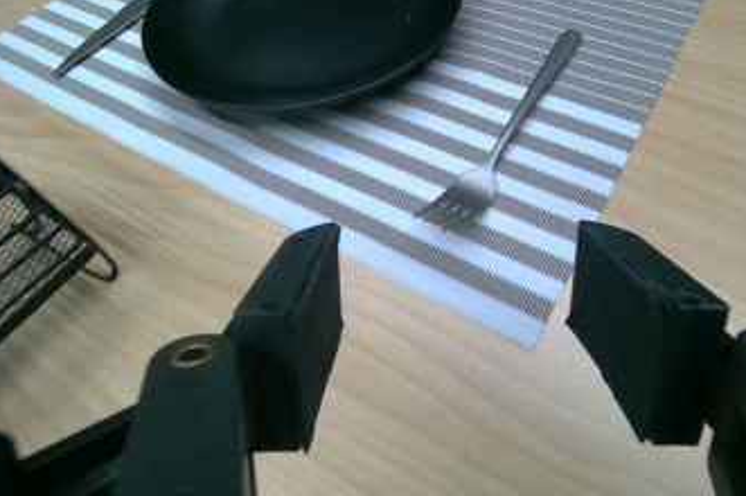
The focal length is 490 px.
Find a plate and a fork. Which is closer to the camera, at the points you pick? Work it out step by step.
Plate: at (298, 25), depth: about 33.5 cm
Fork: at (510, 131), depth: about 27.2 cm
Depths: 27.2 < 33.5
Answer: fork
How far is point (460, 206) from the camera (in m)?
0.254
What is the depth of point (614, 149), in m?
0.267
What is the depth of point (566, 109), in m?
0.286
